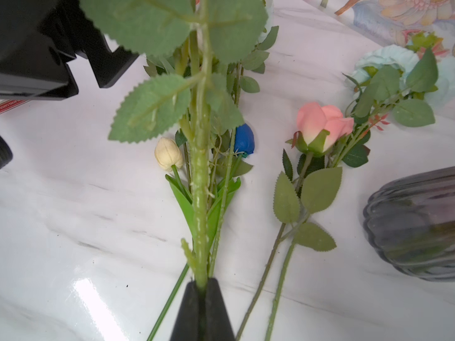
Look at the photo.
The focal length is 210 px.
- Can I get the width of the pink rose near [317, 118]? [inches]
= 2.1
